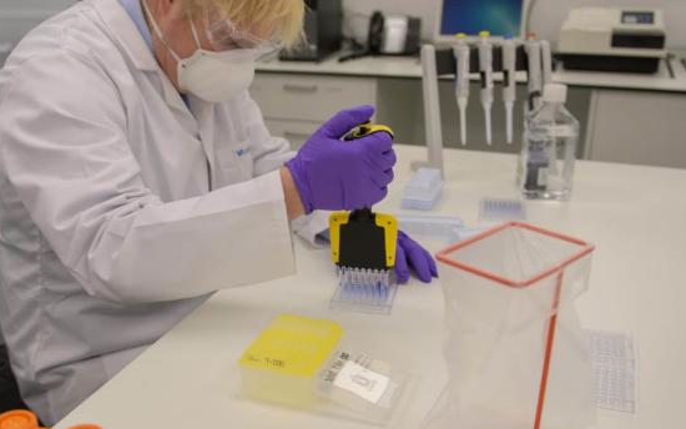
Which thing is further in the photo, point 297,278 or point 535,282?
point 297,278

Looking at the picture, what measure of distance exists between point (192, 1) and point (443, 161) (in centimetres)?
88

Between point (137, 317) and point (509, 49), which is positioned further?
point (509, 49)

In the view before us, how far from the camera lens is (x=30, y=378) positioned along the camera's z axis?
126 centimetres

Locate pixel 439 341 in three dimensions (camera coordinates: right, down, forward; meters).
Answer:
(0.14, 0.18, 1.09)

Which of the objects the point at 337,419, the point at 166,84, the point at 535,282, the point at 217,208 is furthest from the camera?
the point at 166,84

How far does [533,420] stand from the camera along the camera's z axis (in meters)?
0.84

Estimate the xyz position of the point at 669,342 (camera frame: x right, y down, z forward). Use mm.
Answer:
(458, 183, 1117)

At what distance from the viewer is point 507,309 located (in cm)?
78

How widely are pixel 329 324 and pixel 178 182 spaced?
0.49 meters

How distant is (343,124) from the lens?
1.28 m

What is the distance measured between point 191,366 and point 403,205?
75 cm

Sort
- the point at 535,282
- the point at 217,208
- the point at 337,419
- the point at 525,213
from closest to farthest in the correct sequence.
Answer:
the point at 535,282
the point at 337,419
the point at 217,208
the point at 525,213

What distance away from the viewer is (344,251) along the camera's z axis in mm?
1182

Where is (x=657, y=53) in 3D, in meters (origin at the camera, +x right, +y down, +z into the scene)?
(1.09, -0.56, 2.84)

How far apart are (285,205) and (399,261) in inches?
9.7

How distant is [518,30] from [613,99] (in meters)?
0.60

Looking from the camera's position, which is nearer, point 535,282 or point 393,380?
point 535,282

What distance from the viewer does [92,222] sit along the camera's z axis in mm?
1076

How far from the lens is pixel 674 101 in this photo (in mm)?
2735

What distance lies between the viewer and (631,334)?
113 cm

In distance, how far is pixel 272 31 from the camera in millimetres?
1278

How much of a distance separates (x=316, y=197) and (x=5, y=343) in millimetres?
688
